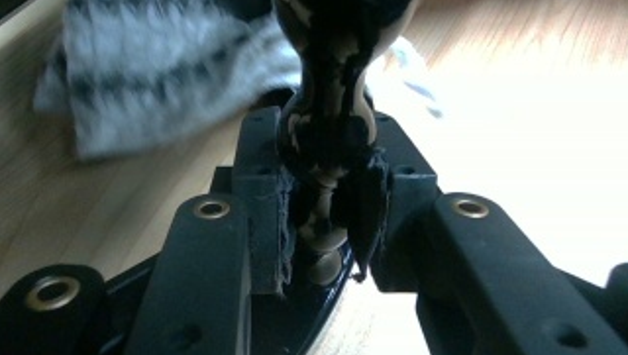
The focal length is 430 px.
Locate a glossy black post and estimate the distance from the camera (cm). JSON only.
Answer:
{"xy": [346, 8], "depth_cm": 6.2}

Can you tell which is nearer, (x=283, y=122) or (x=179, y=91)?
(x=283, y=122)

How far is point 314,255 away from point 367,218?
1.9cm

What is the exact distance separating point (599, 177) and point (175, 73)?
0.164 m

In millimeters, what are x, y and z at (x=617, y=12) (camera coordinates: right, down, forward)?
(153, -84, 220)

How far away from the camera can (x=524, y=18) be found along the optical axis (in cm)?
21.4

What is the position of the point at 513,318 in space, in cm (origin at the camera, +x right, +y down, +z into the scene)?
(2.5, 1.8, 5.6)

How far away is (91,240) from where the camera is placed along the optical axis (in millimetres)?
141

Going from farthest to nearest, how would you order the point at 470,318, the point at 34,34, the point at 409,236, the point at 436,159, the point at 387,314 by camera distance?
the point at 34,34 > the point at 436,159 > the point at 387,314 > the point at 409,236 > the point at 470,318

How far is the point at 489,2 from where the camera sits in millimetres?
219

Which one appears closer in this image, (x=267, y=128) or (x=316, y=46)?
(x=316, y=46)

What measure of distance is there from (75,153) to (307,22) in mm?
131

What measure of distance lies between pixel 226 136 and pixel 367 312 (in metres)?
0.084

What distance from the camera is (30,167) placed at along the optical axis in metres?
0.154

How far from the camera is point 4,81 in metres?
0.175

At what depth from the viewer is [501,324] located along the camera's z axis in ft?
0.184

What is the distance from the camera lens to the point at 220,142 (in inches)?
6.50

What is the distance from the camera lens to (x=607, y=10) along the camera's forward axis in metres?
0.220
